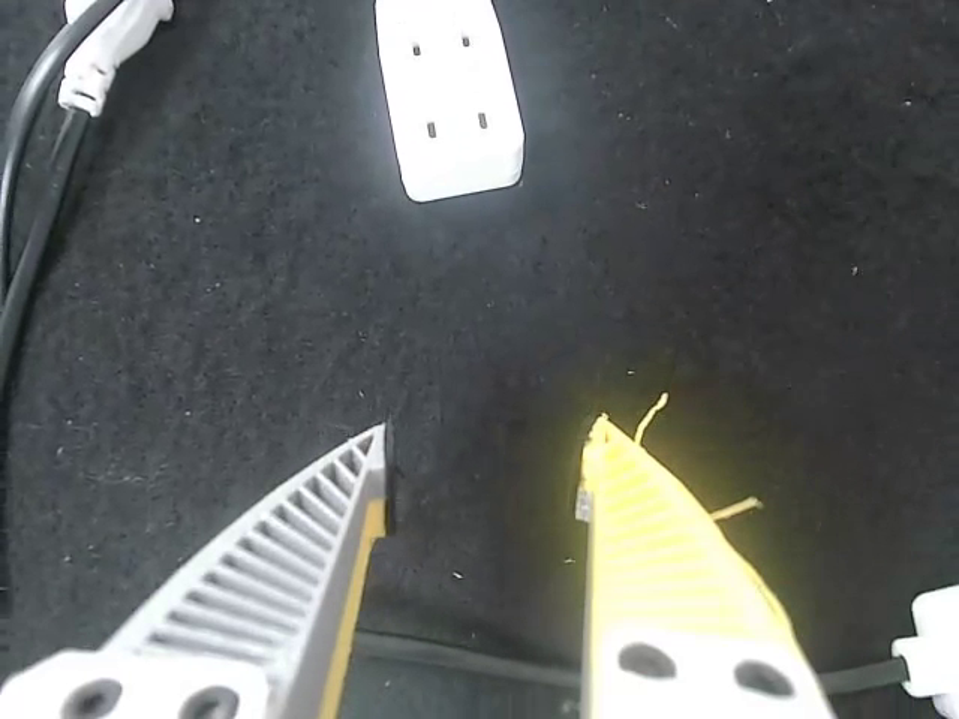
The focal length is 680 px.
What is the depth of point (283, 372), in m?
0.165
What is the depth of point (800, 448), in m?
0.163
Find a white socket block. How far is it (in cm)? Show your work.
Pixel: (447, 78)
Endpoints: (389, 103), (511, 81)
Size in pixels = √((511 - 389)² + (103 - 81)²) = 124 px
Real size ≈ 2.9 cm
Depth = focal length × real size / size in pixels = 680 × 2.9 / 124 = 15.9 cm
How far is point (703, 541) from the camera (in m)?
0.094
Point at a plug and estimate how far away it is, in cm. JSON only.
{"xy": [128, 29], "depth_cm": 17.1}
